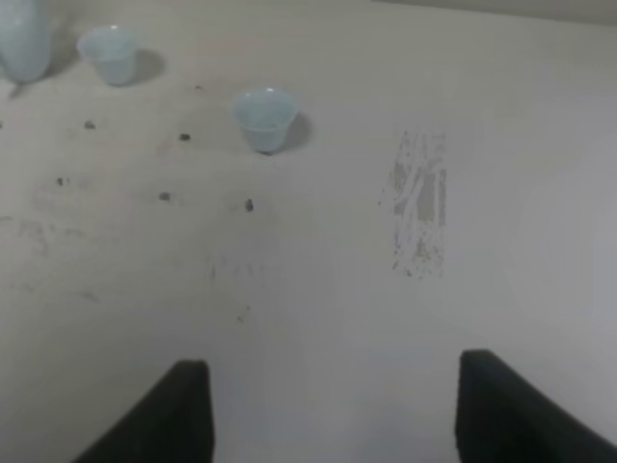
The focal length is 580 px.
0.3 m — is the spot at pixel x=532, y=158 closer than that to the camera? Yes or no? no
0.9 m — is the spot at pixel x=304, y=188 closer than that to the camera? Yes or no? yes
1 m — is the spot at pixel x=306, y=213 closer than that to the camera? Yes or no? yes
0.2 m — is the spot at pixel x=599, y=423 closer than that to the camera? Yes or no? yes
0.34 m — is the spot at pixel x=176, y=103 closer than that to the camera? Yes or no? no
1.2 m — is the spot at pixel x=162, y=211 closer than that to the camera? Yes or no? yes
